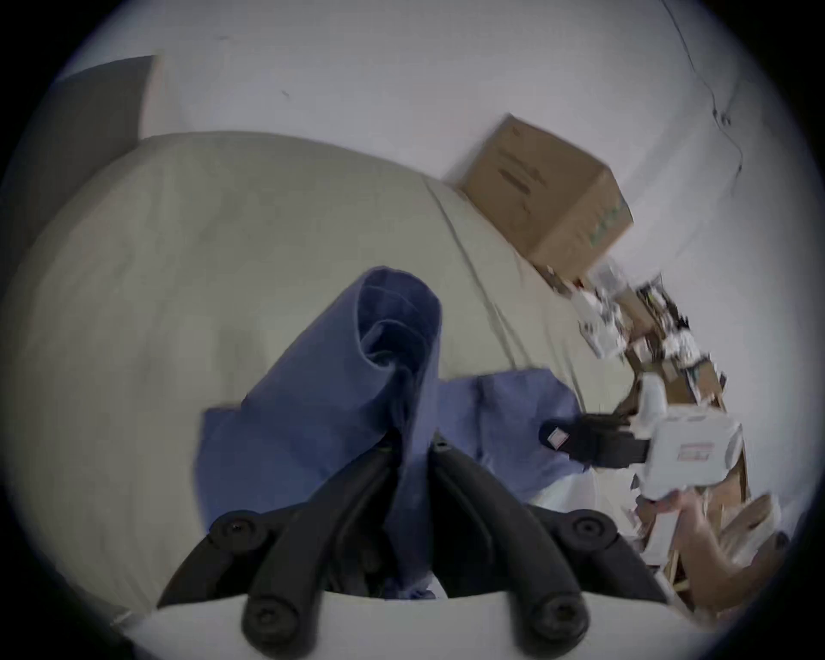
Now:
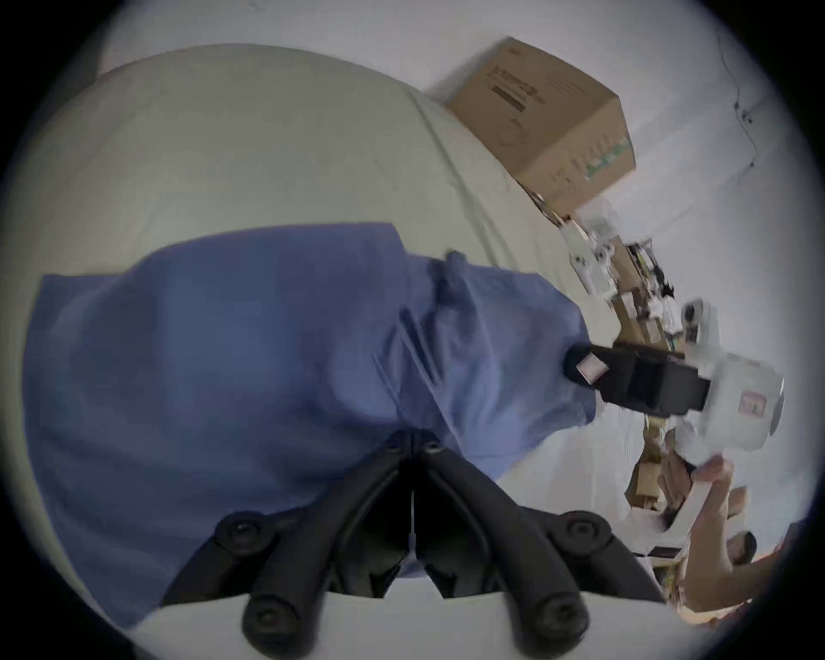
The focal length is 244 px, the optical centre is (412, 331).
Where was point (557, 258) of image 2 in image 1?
[567, 333]
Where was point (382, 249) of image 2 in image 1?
[444, 379]
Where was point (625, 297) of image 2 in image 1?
[638, 344]
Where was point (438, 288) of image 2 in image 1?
[478, 400]
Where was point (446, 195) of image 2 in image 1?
[476, 313]
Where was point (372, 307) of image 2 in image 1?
[444, 419]
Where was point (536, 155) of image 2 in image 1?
[544, 236]
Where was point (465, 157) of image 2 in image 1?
[485, 259]
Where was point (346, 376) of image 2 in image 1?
hidden
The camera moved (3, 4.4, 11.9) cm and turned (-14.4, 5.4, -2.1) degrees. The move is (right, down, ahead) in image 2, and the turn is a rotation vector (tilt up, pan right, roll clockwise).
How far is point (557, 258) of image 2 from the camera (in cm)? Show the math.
Match in image 1: (567, 333)
Lens distortion: too large to triangulate
Estimated depth ≈ 47.8 cm
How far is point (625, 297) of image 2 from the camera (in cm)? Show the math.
Match in image 1: (638, 344)
Lens distortion: too large to triangulate
Estimated depth ≈ 105.1 cm
